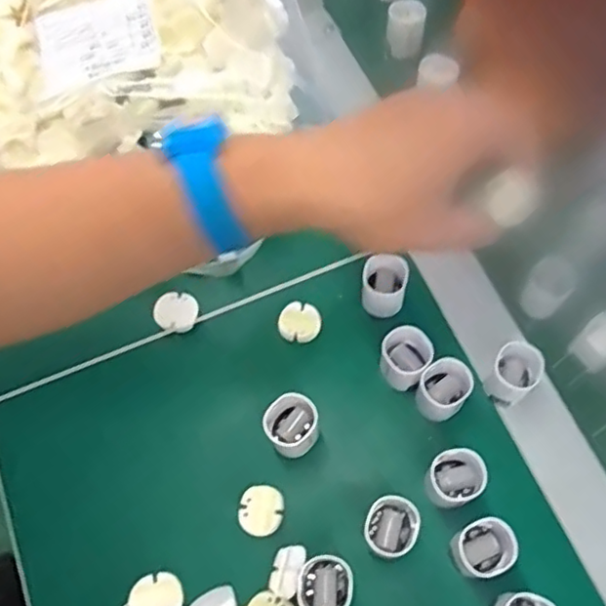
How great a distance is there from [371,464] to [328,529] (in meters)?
0.05

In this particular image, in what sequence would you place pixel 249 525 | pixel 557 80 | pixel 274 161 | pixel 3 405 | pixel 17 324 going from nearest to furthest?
pixel 274 161, pixel 17 324, pixel 249 525, pixel 3 405, pixel 557 80

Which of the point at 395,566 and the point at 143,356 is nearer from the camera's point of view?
the point at 395,566

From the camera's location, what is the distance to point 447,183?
0.958 feet

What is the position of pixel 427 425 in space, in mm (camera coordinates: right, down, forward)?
(79, 77, 383)

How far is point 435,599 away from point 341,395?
132 mm

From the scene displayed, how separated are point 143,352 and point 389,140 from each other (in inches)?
8.78

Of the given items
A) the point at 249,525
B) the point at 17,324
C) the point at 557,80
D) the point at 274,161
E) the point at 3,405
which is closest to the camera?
the point at 274,161

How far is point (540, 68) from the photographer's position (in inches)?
23.72

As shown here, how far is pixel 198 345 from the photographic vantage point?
42.0cm

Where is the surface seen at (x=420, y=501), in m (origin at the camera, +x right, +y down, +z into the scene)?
(0.071, 0.119, 0.364)

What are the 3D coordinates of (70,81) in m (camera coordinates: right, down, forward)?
(-0.140, -0.135, 0.397)

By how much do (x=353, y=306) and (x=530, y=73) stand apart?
35.5 centimetres

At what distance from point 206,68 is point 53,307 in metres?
0.24

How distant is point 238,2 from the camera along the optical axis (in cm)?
50.2

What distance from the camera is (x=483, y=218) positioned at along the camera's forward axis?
32.4 cm

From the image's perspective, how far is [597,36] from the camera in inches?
22.74

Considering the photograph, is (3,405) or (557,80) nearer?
(3,405)

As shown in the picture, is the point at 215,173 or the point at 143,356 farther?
the point at 143,356

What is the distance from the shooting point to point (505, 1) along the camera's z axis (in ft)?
1.92

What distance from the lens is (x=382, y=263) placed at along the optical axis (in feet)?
1.35

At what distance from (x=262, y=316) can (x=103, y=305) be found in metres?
0.12

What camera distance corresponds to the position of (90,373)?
0.42 meters
